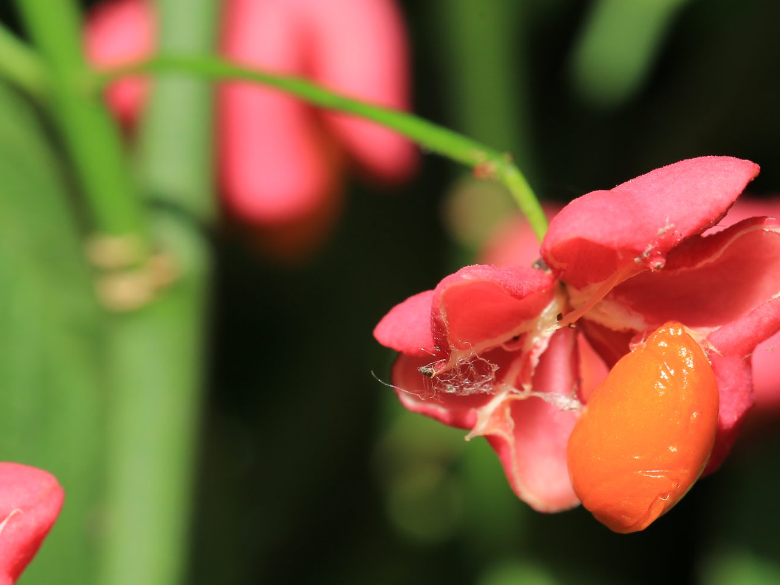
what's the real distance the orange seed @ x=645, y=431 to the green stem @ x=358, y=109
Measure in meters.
0.02 m
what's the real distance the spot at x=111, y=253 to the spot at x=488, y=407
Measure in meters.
0.03 m
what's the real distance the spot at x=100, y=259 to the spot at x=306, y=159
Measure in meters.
0.02 m
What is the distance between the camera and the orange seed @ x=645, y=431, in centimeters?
7 cm
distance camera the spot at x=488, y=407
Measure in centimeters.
8 cm
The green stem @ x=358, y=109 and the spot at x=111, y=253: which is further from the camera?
the spot at x=111, y=253
